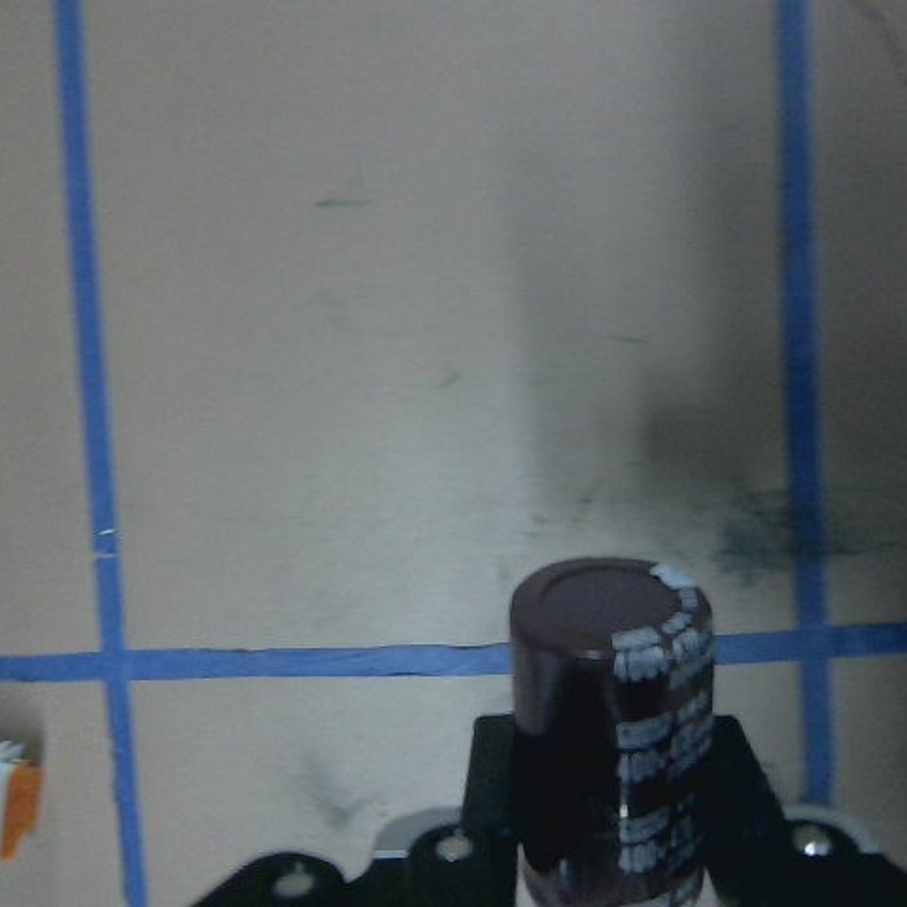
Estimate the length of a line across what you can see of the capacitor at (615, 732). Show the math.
Real span ≈ 2.9 cm
Edge pixels: (516, 732), (709, 732)
Span in pixels = 709 - 516 = 193 px
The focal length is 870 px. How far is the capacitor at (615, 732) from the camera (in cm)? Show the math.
Distance from the camera = focal length · real span / span in pixels = 870 · 2.9 / 193 = 13.1 cm
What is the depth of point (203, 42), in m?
0.290
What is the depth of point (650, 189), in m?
0.276
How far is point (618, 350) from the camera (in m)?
0.281
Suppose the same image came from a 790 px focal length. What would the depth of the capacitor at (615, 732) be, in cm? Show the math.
Distance from the camera = focal length · real span / span in pixels = 790 · 2.9 / 193 = 11.9 cm
